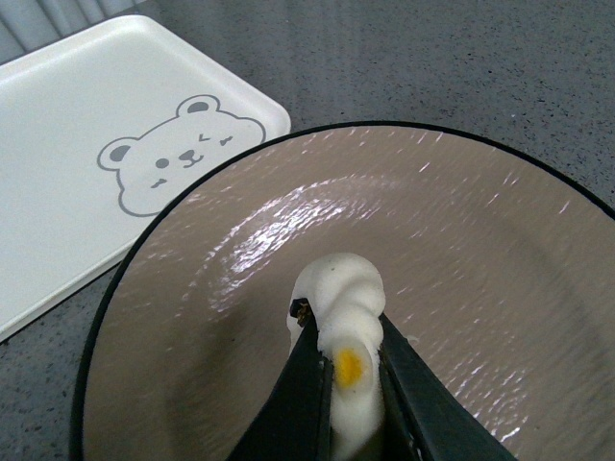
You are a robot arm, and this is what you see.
Q: Which one is closer to the lens, pixel 420,149 or pixel 293,410, in this image?
A: Pixel 293,410.
Q: Pixel 272,100 closer than pixel 139,49? True or false?
A: True.
Q: Pixel 80,215 vs pixel 562,419, which is nearer the lens?
A: Pixel 562,419.
Q: i need the depth for pixel 226,318
A rough figure will do.
A: 171 mm.
Q: I'm wondering how far pixel 80,215 is from pixel 272,100. A rough figure will do.
A: 159 mm.
Q: Using depth, how far is pixel 226,318 from pixel 420,149? A rough figure will do.
A: 123 mm.
